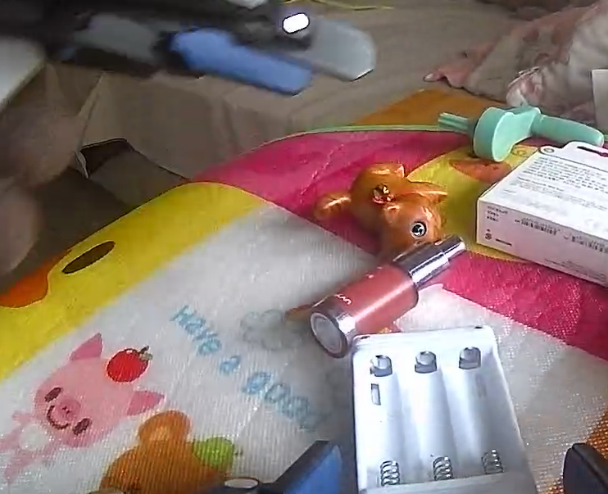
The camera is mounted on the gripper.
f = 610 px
the depth at the point at <453, 97>, in centimetres? Roughly is fine. Tell me briefly. Answer: 45 centimetres, roughly.
So which is further, the point at <550, 247> or the point at <290, 183>? Tell me briefly. Answer: I think the point at <290, 183>.
So how far is the point at <258, 125> from the point at <453, 97>, in centimetres? Roughly is fine. Tell me briefly. Answer: My estimate is 35 centimetres.
How far is the point at <258, 125> from where the picture was taken, in centimetres? Roughly is fine. Tell me briefly. Answer: It's 75 centimetres away.
The point at <479, 332> is how far from the camera, in centimetres? Roughly is fine. Tell me briefly. Answer: Approximately 19 centimetres.
Estimate how far the point at <97, 255> lies from the point at <290, 183> in the physical scene. (Unit: centimetres) Roughly is fine. Tell me briefly. Answer: Roughly 11 centimetres in a straight line.
